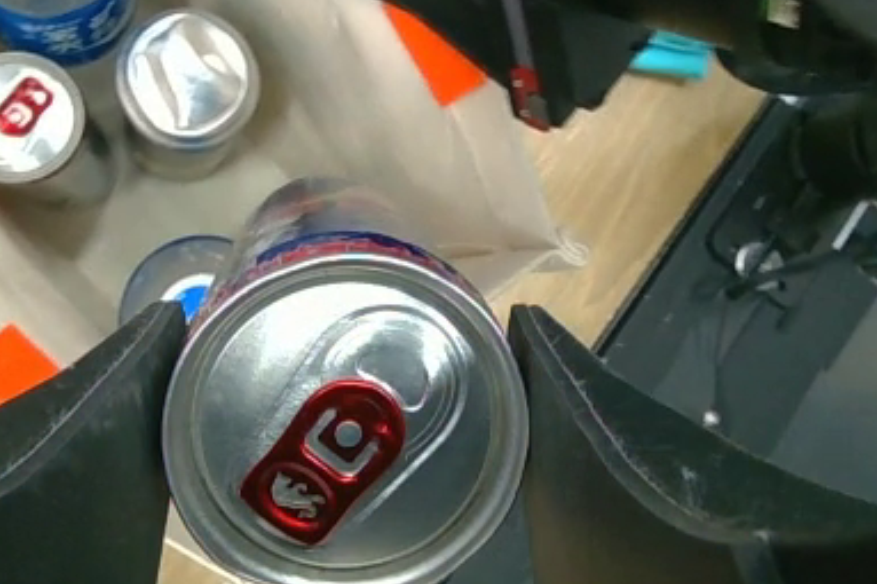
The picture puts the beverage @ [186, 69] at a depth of 0.35 meters.
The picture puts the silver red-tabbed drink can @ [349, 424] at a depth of 0.12 meters.
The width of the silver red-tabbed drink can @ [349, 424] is 0.05 meters.
